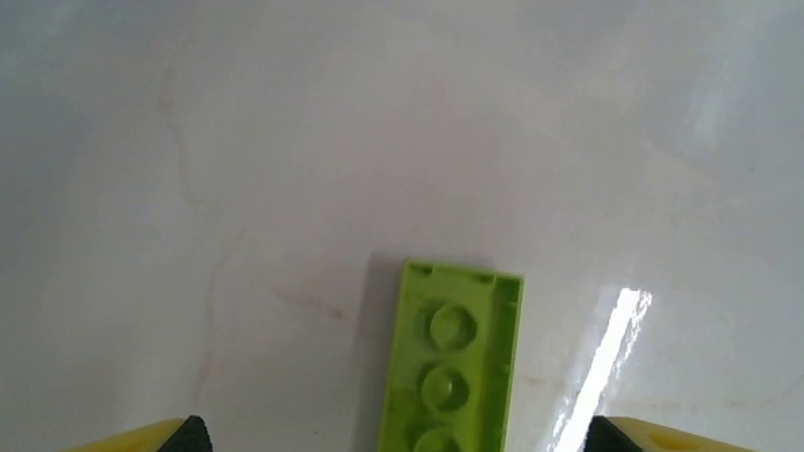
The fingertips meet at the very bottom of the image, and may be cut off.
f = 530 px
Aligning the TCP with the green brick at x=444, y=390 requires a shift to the right.
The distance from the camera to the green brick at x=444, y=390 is 5 inches.
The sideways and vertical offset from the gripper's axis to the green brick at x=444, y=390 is 1 inch to the right and 1 inch down.
